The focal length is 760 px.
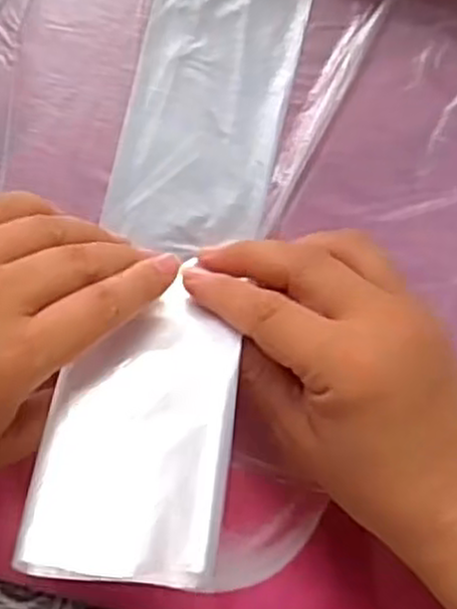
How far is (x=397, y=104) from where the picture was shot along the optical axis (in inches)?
12.61

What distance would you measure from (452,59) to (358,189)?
69mm

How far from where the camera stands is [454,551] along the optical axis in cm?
26.1

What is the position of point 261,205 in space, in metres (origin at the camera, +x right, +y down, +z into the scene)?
(0.013, -0.040, 0.308)

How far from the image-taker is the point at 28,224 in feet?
0.831

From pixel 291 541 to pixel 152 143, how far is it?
0.559 feet

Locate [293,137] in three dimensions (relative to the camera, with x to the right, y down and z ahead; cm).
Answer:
(2.6, -6.8, 31.1)

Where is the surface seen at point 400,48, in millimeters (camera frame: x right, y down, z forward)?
(71, -107, 321)

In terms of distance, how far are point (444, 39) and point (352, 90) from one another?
0.046m

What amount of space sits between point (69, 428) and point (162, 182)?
0.108 m

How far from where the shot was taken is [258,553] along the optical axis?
0.313 m

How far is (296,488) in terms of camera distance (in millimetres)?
310

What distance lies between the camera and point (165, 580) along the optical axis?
21.0 cm

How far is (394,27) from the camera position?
0.320 metres

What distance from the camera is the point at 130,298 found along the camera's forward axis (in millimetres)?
256

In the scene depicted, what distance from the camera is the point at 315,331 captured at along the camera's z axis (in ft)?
0.843

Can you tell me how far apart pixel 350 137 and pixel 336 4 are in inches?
2.19
